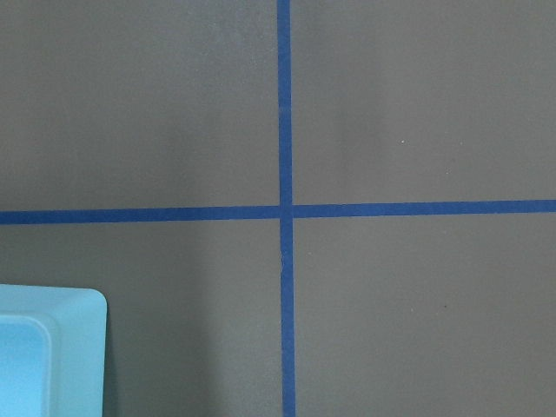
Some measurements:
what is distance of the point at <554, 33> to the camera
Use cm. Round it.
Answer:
32 cm
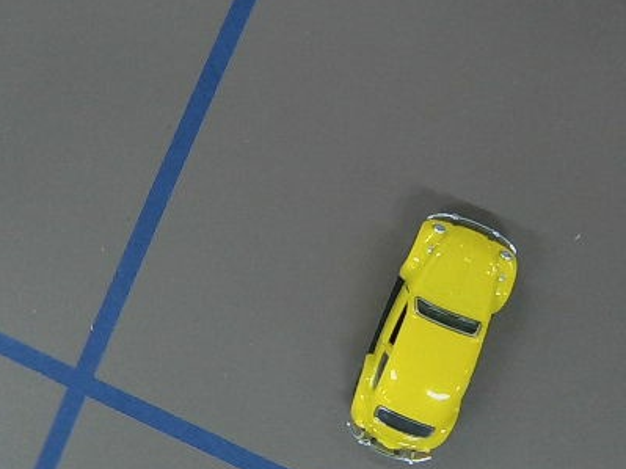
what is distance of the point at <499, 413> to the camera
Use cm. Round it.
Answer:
36 cm
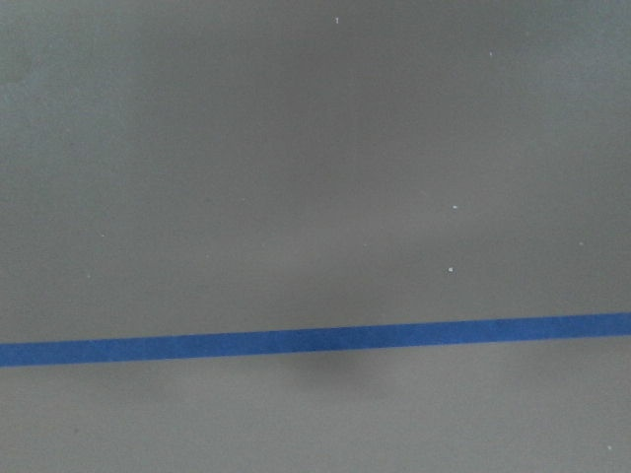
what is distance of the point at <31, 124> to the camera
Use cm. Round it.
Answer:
23 cm
